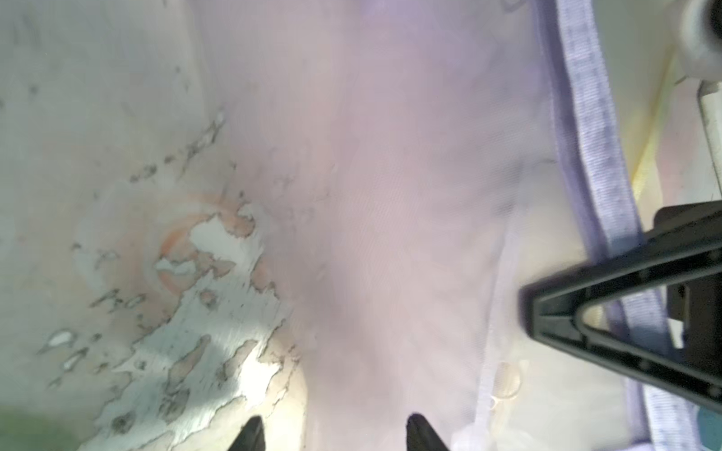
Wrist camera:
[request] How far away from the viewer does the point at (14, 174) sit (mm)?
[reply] 65 mm
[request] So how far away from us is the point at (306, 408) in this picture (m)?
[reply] 0.116 m
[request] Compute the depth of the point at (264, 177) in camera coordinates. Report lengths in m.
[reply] 0.097 m
